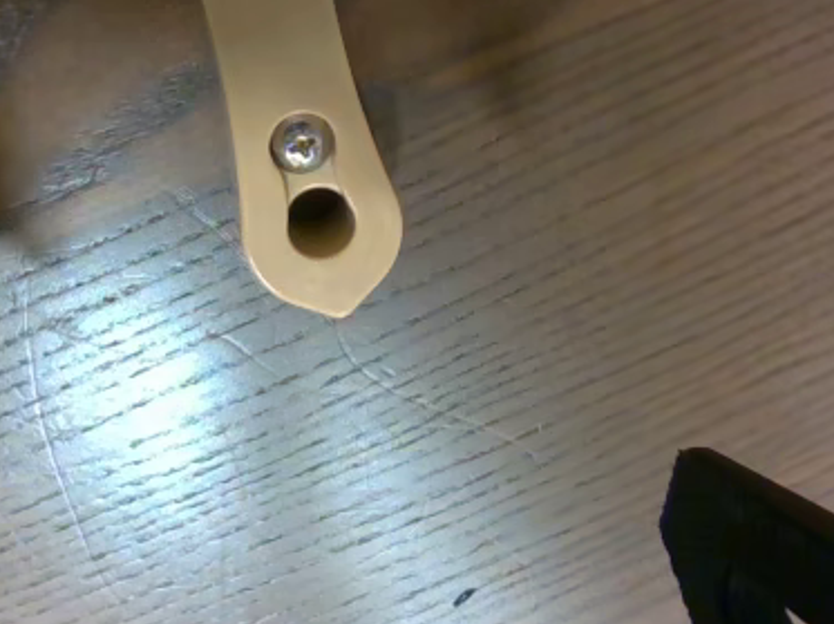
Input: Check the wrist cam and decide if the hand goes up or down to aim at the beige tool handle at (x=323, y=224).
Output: Up
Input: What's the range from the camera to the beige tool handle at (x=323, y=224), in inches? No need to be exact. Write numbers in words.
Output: Four inches
